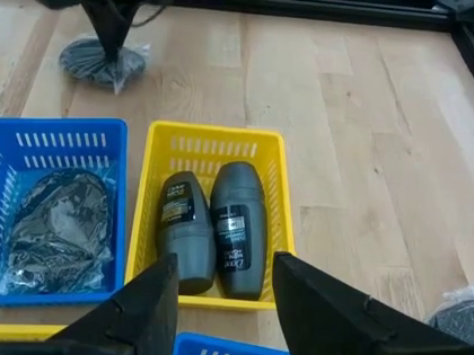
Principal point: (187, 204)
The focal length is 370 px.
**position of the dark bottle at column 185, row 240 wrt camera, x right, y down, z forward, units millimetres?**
[-3, 25, 266]

